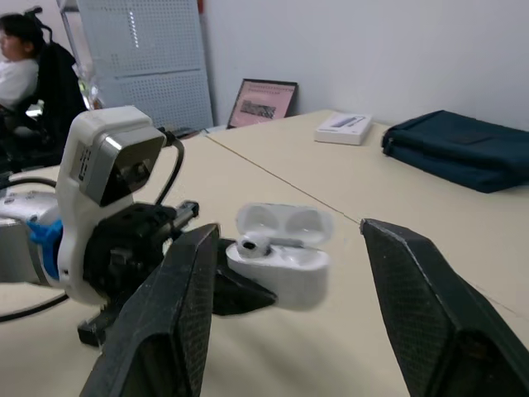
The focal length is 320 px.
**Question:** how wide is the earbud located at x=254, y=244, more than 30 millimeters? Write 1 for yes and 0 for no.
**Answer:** 0

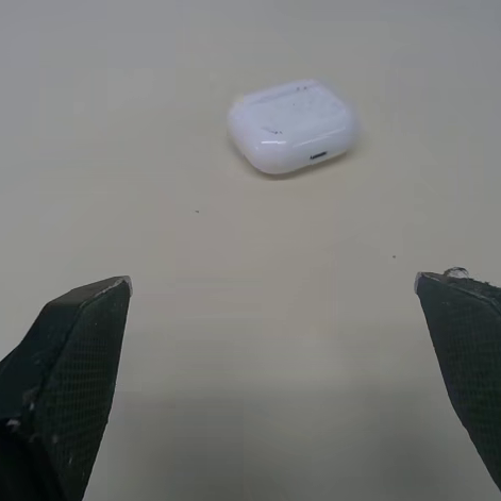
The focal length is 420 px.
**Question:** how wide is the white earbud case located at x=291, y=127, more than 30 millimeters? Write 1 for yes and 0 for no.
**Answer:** 1

